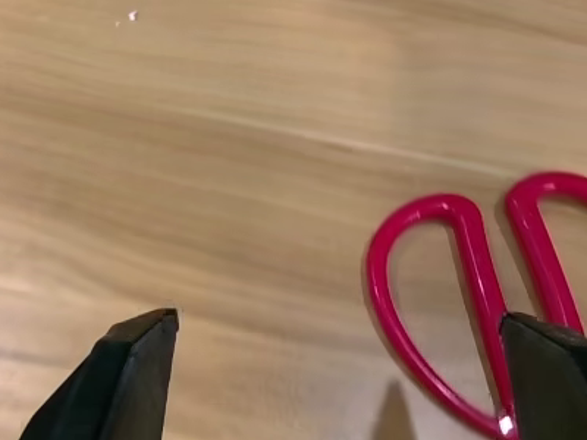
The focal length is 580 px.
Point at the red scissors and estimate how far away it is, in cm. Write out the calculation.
Pixel: (454, 210)
Edges: (411, 202), (471, 426)
Size in the image = √((471 − 411)² + (426 − 202)²) = 232 px
Actual size ≈ 7.3 cm
Distance from the camera = focal length × actual size ÷ size in the image = 580 × 7.3 ÷ 232 = 18.2 cm
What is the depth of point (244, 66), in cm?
21.2
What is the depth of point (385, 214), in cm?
19.3
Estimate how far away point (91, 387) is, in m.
0.087
